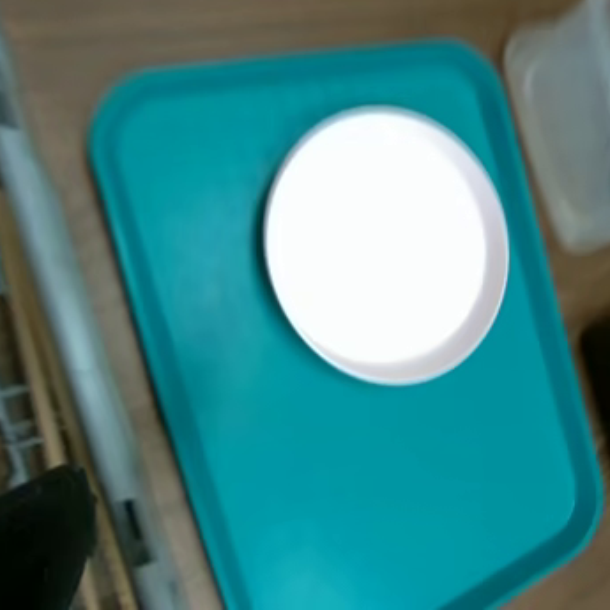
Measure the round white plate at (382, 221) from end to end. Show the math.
True size ~ 18.7 cm
Edge pixels: (387, 108), (387, 382)
Apparent size = 382 - 108 = 274 px
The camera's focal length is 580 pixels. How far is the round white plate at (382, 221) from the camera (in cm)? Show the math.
Depth = focal length * true size / apparent size = 580 * 18.7 / 274 = 39.6 cm
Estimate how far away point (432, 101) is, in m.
0.438
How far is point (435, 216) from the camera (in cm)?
42.5
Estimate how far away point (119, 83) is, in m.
0.329
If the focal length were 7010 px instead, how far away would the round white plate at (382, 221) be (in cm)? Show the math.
Depth = focal length * true size / apparent size = 7010 * 18.7 / 274 = 478.4 cm
